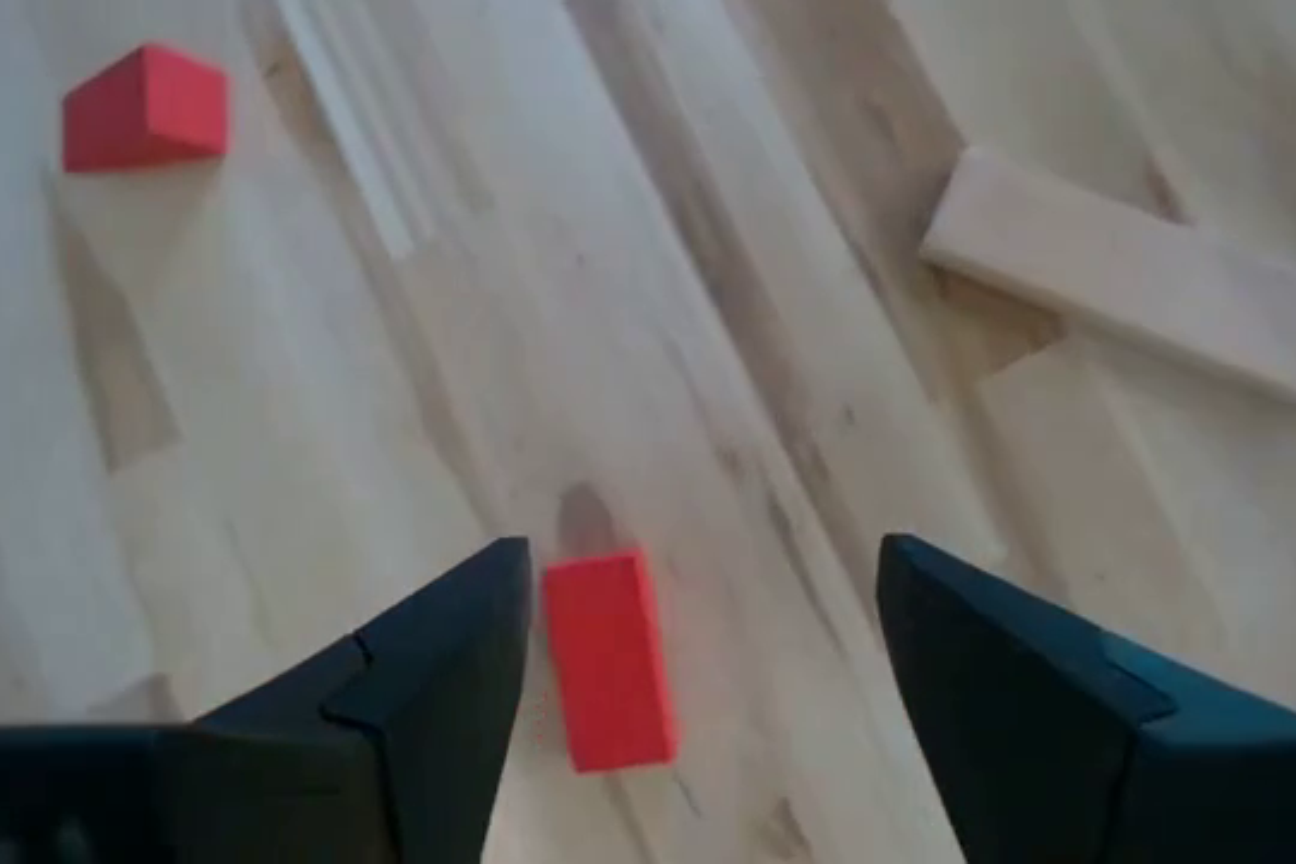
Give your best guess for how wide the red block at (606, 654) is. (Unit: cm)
3.2 centimetres wide.
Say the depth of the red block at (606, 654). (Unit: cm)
Close to 22.7 centimetres.
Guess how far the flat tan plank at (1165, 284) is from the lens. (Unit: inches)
Maybe 8.3 inches.
